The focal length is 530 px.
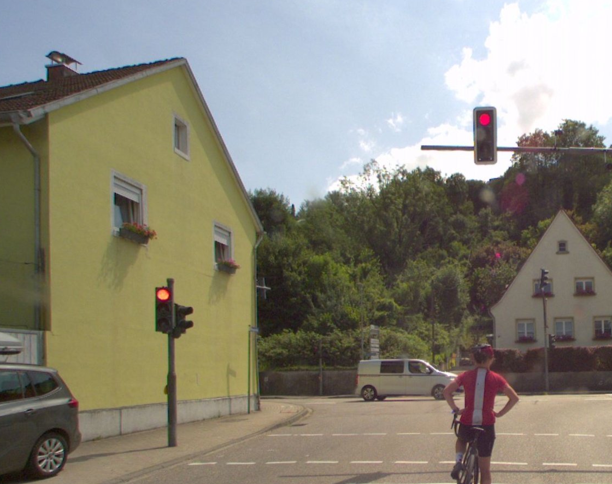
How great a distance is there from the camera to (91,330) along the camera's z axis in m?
12.7

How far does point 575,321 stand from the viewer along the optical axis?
31.5 meters

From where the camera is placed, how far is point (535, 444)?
8327 millimetres

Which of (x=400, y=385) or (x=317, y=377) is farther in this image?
(x=317, y=377)

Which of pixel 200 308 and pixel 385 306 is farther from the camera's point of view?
pixel 385 306

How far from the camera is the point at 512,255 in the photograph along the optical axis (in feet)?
212

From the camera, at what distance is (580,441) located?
27.3ft

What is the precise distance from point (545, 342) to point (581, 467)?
28.4m

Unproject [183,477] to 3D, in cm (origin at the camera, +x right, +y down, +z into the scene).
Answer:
(-179, 342, 819)

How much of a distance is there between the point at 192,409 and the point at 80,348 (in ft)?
13.0

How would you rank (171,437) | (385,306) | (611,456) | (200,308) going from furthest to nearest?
(385,306) > (200,308) > (171,437) > (611,456)

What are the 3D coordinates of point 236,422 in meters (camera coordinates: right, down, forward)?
(-1.84, 4.75, 14.77)

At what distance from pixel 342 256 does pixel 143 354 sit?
62.9 metres

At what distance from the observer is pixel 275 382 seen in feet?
111

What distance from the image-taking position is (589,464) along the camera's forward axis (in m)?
6.43

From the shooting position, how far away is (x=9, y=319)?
12291 mm

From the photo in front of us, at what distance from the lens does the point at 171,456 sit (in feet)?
32.6

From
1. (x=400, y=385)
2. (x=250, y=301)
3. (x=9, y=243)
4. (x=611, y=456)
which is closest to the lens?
(x=611, y=456)

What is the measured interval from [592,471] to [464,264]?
67.0 m

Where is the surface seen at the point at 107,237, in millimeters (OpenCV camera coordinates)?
(-4076, 36, 13613)

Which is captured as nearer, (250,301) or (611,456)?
(611,456)

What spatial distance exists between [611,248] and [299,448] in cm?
6888

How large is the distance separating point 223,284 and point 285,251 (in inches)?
1117
